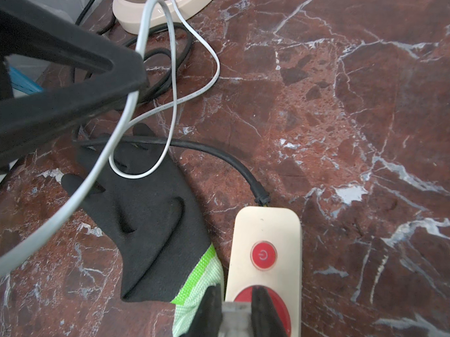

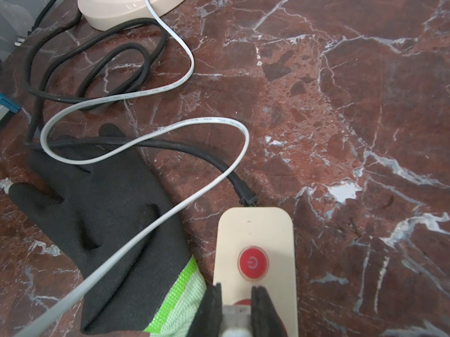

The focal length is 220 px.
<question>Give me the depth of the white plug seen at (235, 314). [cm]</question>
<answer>around 7.5 cm</answer>
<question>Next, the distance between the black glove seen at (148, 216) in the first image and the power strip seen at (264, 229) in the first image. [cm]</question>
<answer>around 11.2 cm</answer>
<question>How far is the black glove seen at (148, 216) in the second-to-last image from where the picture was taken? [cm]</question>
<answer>around 20.5 cm</answer>
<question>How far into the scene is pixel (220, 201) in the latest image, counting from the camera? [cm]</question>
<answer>around 17.6 cm</answer>
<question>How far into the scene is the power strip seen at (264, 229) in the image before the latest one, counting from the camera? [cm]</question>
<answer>around 14.9 cm</answer>
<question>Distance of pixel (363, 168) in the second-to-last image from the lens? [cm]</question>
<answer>around 17.1 cm</answer>
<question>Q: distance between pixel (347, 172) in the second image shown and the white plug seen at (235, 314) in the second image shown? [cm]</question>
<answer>around 12.9 cm</answer>
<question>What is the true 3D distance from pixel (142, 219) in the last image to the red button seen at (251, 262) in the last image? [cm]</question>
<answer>around 8.6 cm</answer>
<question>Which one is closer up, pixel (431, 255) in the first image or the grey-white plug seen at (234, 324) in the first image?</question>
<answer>the grey-white plug seen at (234, 324) in the first image</answer>
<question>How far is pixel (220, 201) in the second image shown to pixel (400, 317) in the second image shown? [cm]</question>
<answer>around 12.8 cm</answer>
